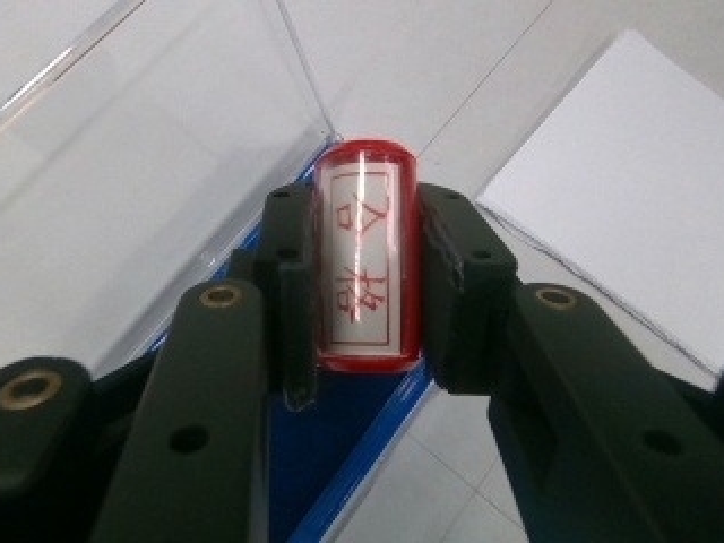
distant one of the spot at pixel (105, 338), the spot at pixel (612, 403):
spot at pixel (105, 338)
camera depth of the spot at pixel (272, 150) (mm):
202
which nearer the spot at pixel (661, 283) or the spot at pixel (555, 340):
spot at pixel (555, 340)
